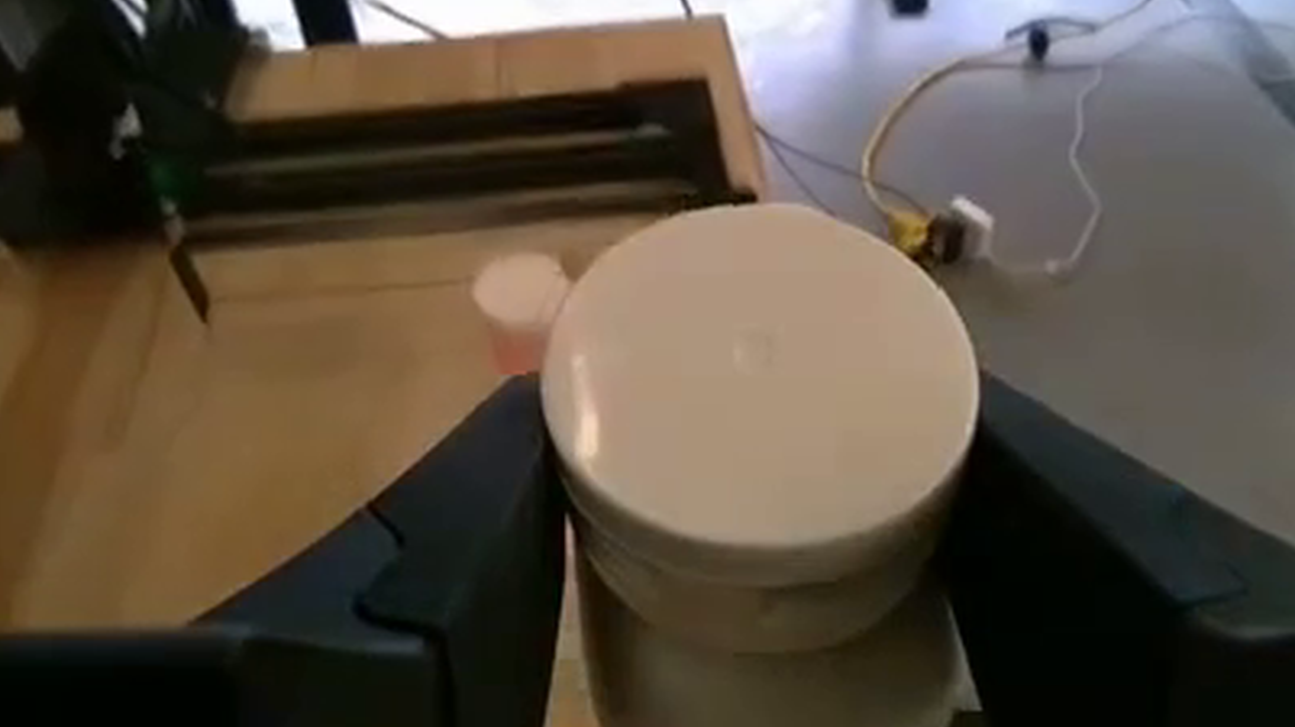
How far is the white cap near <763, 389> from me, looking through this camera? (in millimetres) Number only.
91
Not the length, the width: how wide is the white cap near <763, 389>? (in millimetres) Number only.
37
